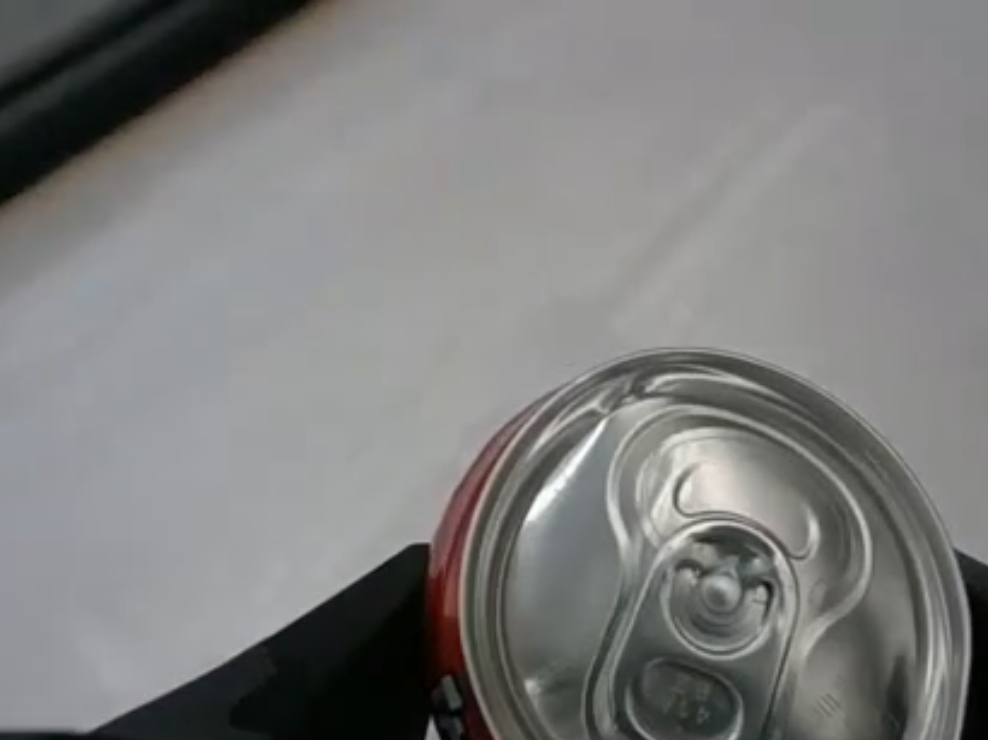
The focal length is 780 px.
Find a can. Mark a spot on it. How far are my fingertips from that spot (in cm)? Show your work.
Where the fingertips would meet: at (655, 578), depth ≈ 11.0 cm
Can: at (697, 603), depth ≈ 8.2 cm
Ahead = object depth - fingertip depth = 8.2 - 11.0 = -2.8 cm
Right of the fingertips ≈ 0.2 cm
Down from the fingertips ≈ -0.2 cm
Straight-line distance = √(ahead² + right² + down²) = √((-2.8)² + 0.2² + (-0.2)²) = 2.8 cm
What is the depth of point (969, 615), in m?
0.086
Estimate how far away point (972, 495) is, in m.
0.235
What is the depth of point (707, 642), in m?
0.081
